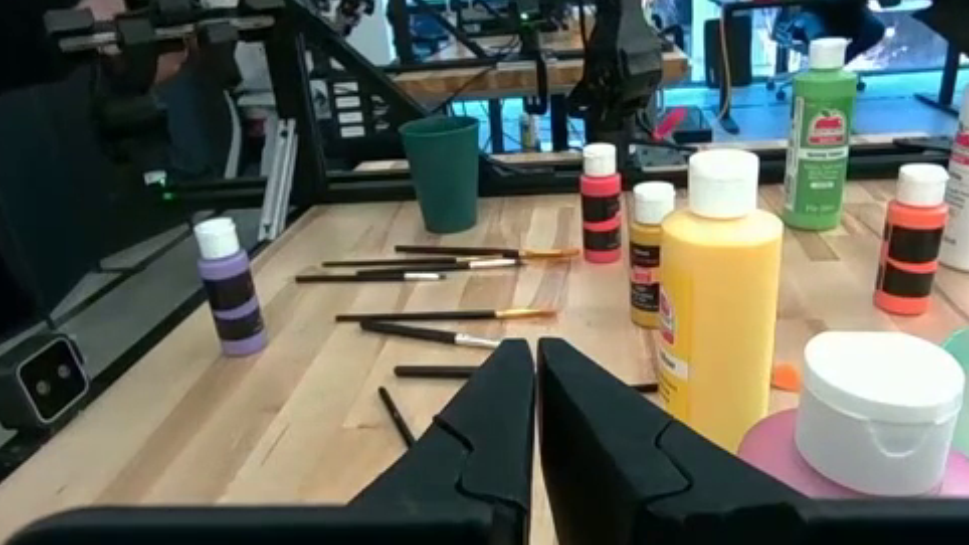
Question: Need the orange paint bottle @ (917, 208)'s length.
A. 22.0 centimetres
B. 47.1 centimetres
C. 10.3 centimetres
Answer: C

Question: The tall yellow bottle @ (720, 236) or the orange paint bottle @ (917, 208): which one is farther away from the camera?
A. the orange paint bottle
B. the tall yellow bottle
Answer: A

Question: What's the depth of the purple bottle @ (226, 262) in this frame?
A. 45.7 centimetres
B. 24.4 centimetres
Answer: A

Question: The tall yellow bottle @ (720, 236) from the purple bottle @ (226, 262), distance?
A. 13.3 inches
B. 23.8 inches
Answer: A

